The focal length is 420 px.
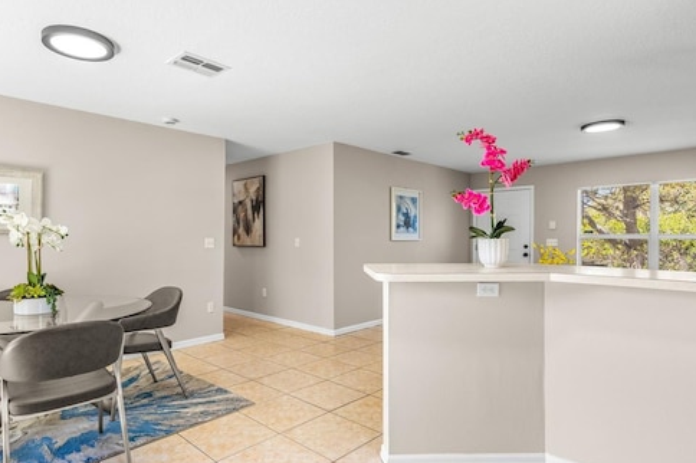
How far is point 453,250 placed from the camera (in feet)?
23.5

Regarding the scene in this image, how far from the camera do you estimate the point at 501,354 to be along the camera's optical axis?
2198 mm

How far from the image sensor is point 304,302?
5.35 m

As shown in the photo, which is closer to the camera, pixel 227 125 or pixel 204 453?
pixel 204 453

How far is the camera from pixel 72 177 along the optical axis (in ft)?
11.6

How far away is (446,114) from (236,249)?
369 centimetres

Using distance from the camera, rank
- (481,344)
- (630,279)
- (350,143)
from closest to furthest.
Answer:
1. (630,279)
2. (481,344)
3. (350,143)

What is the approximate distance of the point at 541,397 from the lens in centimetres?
220

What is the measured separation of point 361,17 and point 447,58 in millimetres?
780

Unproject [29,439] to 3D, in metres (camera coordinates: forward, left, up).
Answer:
(2.25, 1.84, -1.20)

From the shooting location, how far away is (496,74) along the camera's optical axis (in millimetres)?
3029

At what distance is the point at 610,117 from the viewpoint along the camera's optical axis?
4.18 m

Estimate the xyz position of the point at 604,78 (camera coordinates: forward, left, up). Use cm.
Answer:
(317, -179, 108)

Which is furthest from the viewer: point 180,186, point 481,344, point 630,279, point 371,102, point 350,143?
point 350,143

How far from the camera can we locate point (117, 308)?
8.21 feet

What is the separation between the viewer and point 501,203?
23.9 feet

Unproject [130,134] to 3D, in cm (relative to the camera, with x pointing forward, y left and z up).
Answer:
(394, 212, 94)

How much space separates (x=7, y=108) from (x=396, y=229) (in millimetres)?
4469

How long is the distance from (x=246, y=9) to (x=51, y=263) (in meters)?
2.74

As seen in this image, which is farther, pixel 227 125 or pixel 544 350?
pixel 227 125

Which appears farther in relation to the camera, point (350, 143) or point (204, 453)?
point (350, 143)

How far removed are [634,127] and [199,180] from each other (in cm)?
455

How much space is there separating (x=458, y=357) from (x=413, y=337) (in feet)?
0.82
